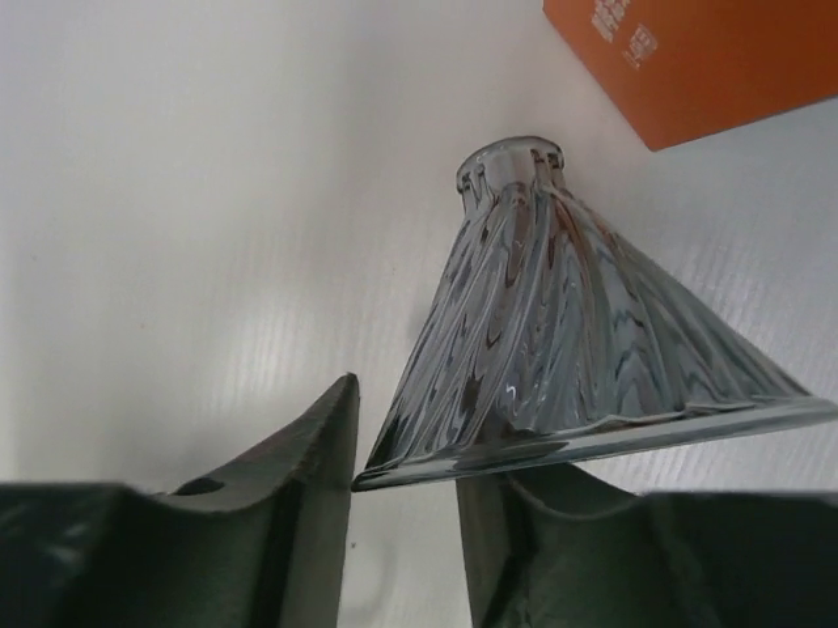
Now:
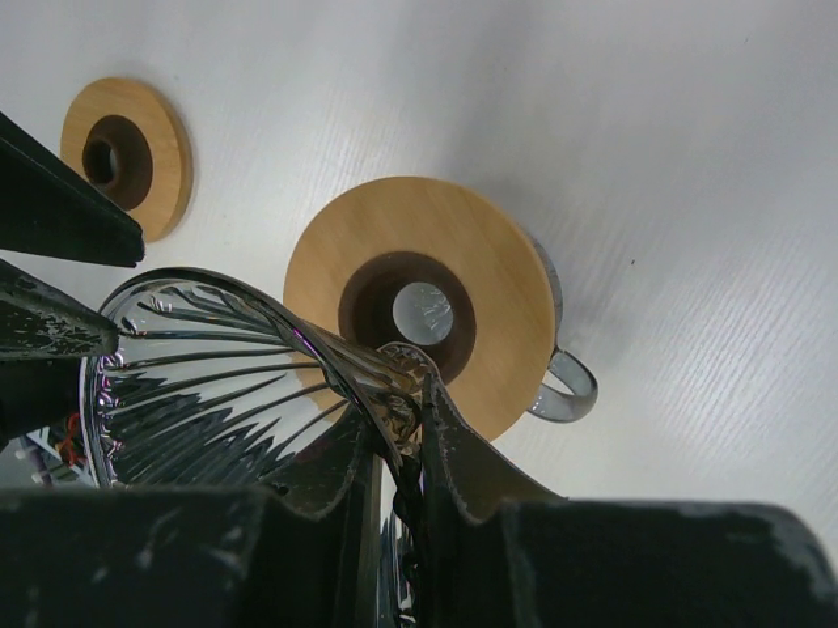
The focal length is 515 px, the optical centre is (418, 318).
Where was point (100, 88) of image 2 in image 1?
out of view
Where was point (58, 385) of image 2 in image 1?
out of view
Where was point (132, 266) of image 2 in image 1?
moved
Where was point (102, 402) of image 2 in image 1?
moved
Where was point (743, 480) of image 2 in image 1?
out of view
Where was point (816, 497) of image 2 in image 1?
out of view
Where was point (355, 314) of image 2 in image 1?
out of view
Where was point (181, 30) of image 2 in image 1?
out of view
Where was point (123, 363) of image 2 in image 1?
moved
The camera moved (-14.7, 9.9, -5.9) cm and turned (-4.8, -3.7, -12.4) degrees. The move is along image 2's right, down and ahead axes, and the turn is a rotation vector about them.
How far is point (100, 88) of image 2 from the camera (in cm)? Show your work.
In image 1: out of view, so can't triangulate
Depth ≈ 37.0 cm
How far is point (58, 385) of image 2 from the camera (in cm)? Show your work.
In image 1: out of view, so can't triangulate
Depth ≈ 43.3 cm
